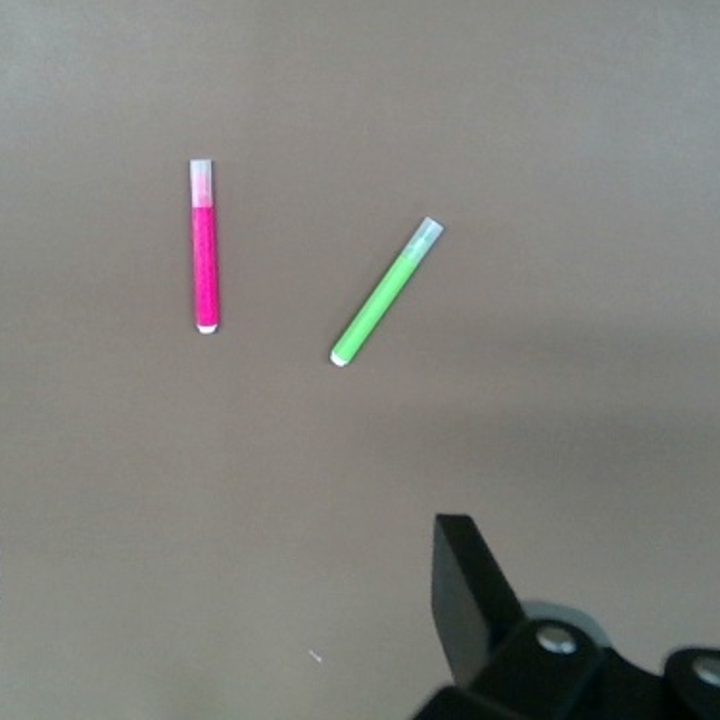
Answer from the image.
The off-center distance of the green pen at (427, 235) from the gripper centerline is 13.2 centimetres right.
For the fingertips to be even with the green pen, the arm must advance 40.2 centimetres.
For pointing at the green pen, the required shift in the wrist image is up.
